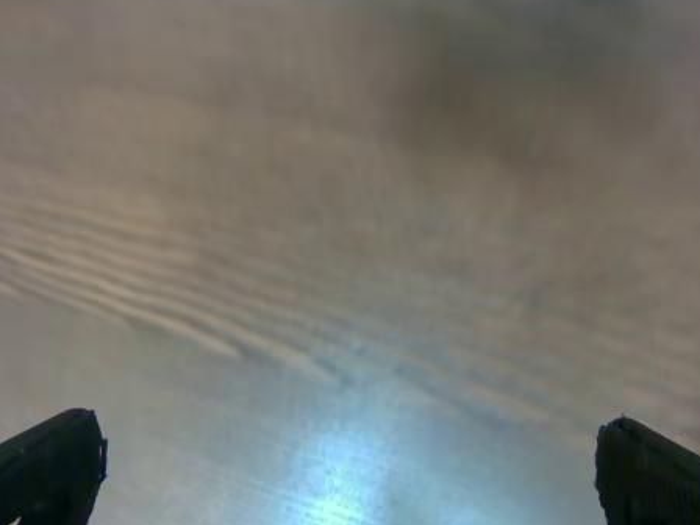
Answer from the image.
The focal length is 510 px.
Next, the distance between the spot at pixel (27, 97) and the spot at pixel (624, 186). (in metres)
Estimated: 0.377 metres.
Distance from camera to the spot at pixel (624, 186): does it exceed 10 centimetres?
yes
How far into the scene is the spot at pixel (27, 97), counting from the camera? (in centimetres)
I'd say 33.9 centimetres.
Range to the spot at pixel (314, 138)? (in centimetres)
It's roughly 30.1 centimetres from the lens.
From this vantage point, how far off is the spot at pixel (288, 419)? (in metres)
About 0.297 metres from the camera.
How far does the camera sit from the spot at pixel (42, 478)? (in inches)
I'd estimate 3.1 inches.
